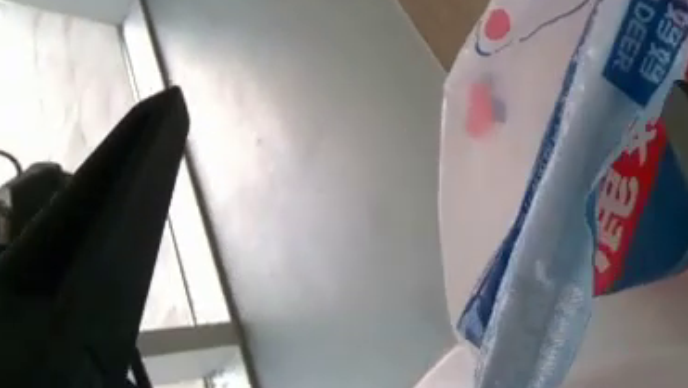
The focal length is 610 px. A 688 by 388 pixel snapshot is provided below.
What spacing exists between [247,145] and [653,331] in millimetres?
1766

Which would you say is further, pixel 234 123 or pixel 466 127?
pixel 234 123

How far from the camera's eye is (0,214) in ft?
1.601

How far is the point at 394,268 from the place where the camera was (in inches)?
56.34

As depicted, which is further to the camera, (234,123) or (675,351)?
(234,123)

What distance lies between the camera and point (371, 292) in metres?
1.482

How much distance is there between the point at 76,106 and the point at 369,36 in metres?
1.749

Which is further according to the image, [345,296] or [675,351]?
[345,296]

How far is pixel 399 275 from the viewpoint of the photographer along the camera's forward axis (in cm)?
141.5

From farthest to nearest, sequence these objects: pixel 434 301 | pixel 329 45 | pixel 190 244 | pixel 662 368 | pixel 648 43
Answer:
pixel 190 244, pixel 329 45, pixel 434 301, pixel 662 368, pixel 648 43

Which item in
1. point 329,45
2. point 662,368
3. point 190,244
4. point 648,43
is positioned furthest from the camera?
point 190,244

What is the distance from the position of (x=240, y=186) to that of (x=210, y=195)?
184 mm

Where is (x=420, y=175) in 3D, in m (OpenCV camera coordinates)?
(0.176, -0.044, 1.381)

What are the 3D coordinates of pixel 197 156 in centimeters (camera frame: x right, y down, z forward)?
(-51.4, -13.5, 216.9)

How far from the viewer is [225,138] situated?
6.683 feet

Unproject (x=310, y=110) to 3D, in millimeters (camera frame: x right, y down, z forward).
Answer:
(-91, -238, 1702)

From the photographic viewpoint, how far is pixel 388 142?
1.464m

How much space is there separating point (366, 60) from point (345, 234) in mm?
450

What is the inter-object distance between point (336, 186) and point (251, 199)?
0.400 meters

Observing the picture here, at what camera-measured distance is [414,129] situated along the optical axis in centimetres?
139.6

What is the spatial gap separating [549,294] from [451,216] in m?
0.089

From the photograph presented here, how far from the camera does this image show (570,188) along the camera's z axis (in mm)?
150

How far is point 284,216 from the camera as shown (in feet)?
5.778
